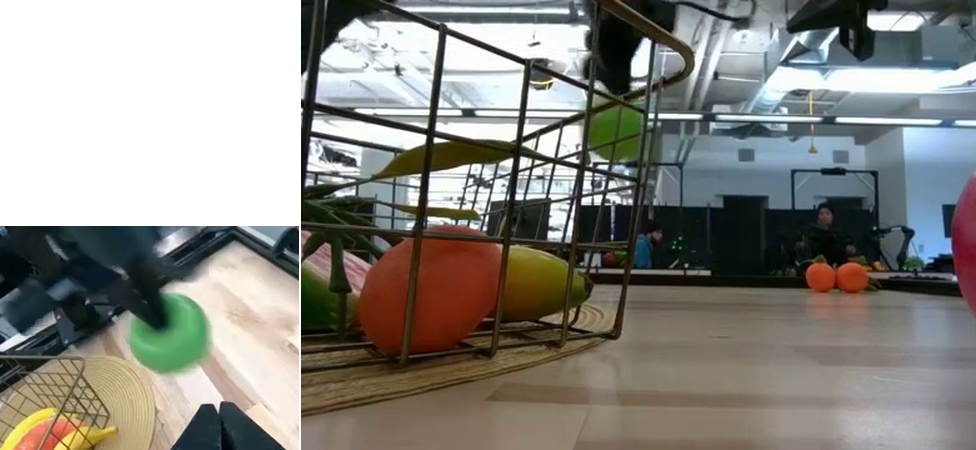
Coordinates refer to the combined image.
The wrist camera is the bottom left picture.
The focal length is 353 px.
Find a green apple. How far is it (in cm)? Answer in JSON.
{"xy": [171, 332], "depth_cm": 32.1}
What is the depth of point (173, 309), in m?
0.325
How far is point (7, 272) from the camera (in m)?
1.009
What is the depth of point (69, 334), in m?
0.754
